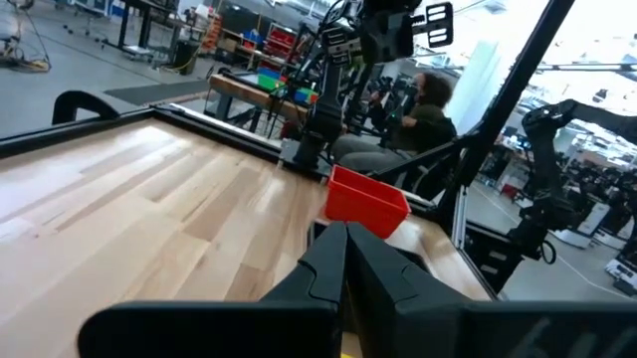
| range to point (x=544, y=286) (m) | 2.968 |
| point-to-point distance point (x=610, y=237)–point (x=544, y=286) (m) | 2.550 |
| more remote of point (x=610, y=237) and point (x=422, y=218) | point (x=610, y=237) |
